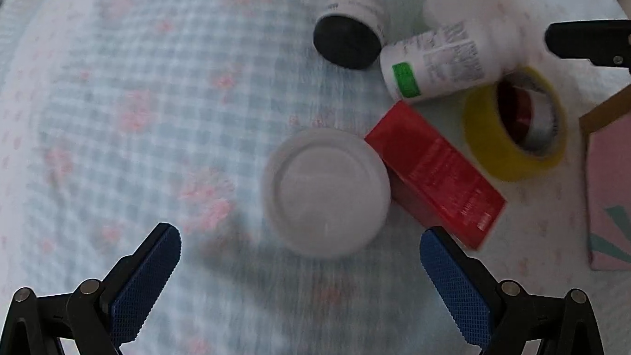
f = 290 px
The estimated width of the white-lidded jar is 70 mm.
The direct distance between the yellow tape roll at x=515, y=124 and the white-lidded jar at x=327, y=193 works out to 162 mm.
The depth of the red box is 165 mm.
